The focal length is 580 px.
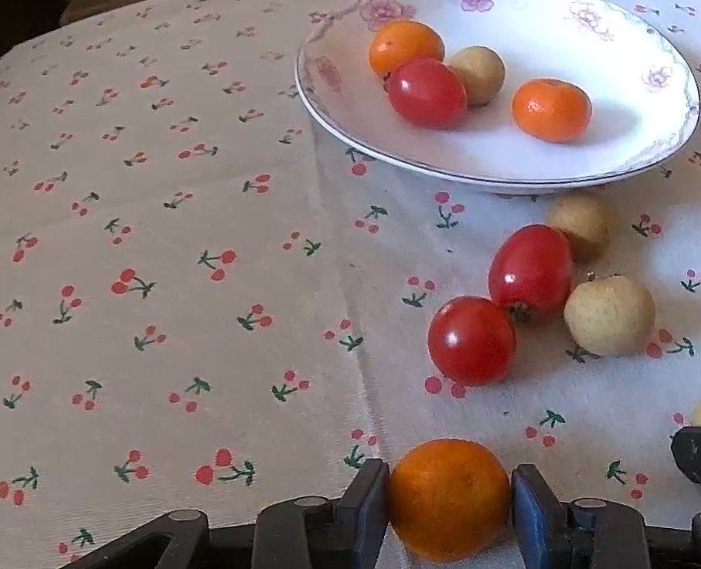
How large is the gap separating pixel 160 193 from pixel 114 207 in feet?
0.076

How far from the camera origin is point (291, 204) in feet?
0.801

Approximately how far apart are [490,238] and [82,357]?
0.549ft

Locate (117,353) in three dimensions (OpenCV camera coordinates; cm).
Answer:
(-9.0, 2.4, 20.8)

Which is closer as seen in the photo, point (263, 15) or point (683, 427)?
point (683, 427)

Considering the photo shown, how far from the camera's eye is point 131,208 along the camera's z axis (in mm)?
252

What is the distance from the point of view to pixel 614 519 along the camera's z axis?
3.45 inches

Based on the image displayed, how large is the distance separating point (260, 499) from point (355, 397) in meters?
0.046

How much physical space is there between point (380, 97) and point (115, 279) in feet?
0.479

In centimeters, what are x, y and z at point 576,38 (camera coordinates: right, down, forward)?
(12.0, -14.2, 28.7)

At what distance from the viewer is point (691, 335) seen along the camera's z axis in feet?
0.623

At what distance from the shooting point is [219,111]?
0.294 m

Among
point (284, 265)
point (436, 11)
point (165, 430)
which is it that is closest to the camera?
point (165, 430)

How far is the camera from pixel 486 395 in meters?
0.185

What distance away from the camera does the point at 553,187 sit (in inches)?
7.56

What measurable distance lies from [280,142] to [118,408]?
0.467 feet

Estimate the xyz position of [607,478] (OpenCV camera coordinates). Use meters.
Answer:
(0.080, 0.061, 0.163)

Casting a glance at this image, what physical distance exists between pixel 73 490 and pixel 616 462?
0.184 m

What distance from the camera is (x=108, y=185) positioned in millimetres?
263

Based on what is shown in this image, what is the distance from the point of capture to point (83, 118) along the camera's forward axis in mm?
305

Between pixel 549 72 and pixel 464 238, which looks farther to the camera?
pixel 549 72

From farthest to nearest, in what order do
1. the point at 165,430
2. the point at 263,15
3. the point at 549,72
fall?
1. the point at 263,15
2. the point at 549,72
3. the point at 165,430

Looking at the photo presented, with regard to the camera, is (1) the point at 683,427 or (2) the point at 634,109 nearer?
(1) the point at 683,427
